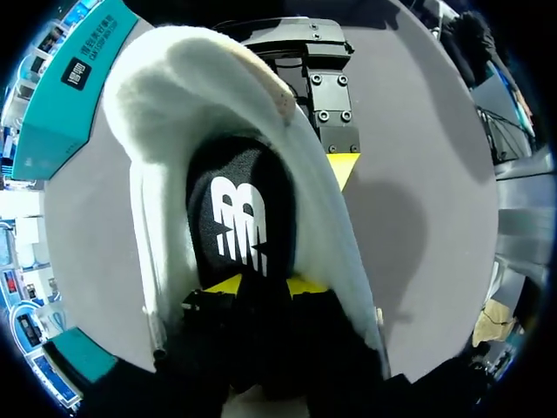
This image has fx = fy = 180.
Prompt: What's nearer the camera in this picture, the point at (387, 101) or the point at (264, 196)?
Response: the point at (264, 196)

Prompt: What's nearer the camera in this picture, the point at (118, 221) or the black insole at (239, 219)?
Response: the black insole at (239, 219)

Prompt: depth from camera for the point at (334, 124)
Response: about 7.9 centimeters

Prompt: How far does the camera sit from the point at (322, 159)?
Response: about 6.4 centimeters

Prompt: Camera distance of the point at (334, 130)?
Response: about 7.5 centimeters

